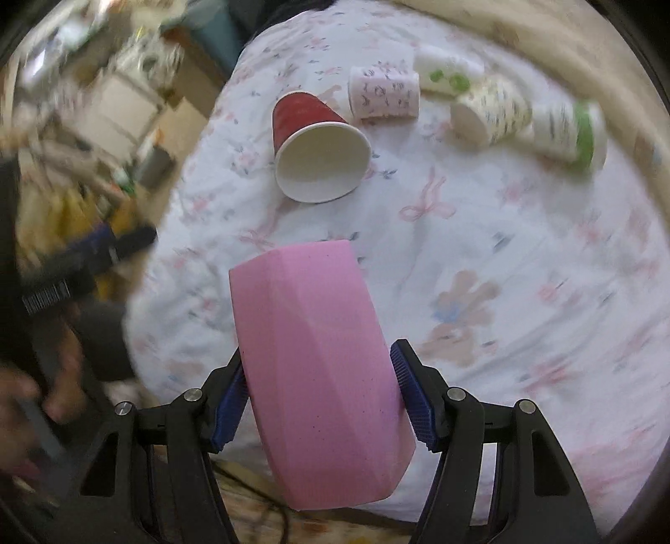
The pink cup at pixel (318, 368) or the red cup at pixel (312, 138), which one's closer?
pink cup
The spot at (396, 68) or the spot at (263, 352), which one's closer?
spot at (263, 352)
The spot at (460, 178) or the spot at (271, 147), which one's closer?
spot at (460, 178)
